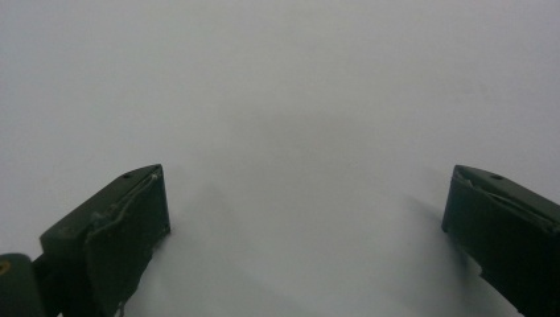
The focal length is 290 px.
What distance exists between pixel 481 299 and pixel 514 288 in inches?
0.97

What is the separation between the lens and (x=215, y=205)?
0.341 ft

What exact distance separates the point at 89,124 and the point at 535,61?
0.741 feet

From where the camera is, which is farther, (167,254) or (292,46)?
(292,46)

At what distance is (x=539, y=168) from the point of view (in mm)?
112

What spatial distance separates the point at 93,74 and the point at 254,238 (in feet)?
0.400

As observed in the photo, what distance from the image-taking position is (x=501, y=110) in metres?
0.132

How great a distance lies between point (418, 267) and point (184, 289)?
0.074 m

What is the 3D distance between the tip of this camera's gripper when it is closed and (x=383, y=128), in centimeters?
4.4

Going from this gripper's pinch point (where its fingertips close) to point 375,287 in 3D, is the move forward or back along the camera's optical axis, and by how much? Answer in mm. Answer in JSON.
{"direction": "back", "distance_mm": 25}

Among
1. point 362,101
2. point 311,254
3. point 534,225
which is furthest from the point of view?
point 362,101

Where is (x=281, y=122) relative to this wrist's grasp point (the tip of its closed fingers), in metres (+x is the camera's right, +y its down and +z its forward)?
(-0.008, -0.025, 0.014)

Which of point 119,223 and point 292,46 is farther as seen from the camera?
point 292,46

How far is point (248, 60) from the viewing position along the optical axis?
0.153 metres

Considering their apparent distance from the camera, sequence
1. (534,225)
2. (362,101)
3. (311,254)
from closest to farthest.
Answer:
(534,225), (311,254), (362,101)

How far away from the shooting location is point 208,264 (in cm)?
9.2

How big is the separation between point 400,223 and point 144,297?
8.6cm

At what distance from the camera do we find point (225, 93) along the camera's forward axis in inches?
5.45

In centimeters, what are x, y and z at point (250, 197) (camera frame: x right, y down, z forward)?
(-1.1, 1.4, 10.6)

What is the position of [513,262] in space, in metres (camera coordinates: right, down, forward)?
(0.054, 0.024, 0.066)

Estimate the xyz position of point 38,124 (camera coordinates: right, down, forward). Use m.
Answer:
(-0.106, -0.015, 0.125)

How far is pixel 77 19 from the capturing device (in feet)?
0.578

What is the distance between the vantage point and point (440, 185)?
0.108m

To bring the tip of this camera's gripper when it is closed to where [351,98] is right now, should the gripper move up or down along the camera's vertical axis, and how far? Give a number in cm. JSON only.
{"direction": "up", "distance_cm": 3.7}

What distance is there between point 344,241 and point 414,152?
0.164ft

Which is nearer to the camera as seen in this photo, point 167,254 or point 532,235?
point 532,235

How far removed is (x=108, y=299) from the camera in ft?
0.197
